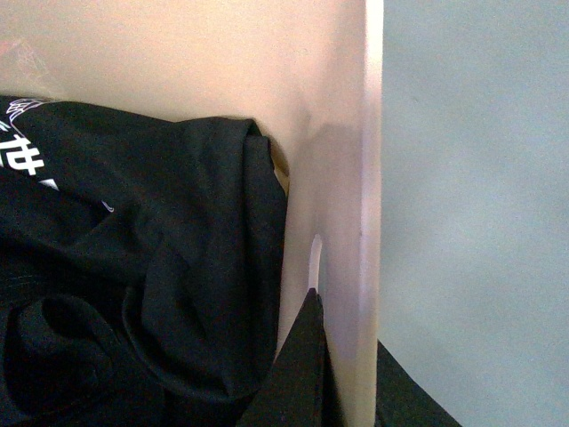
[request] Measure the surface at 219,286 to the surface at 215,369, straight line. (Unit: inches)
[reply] Approx. 1.7 inches.
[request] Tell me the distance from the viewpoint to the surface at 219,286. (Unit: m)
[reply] Approx. 0.180 metres.
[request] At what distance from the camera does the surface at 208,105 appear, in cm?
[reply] Approx. 21.0 centimetres.
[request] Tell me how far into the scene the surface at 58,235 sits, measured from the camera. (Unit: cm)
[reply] Approx. 20.8 centimetres.
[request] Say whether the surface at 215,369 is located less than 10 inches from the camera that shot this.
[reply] Yes.
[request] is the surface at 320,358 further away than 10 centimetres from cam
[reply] No.
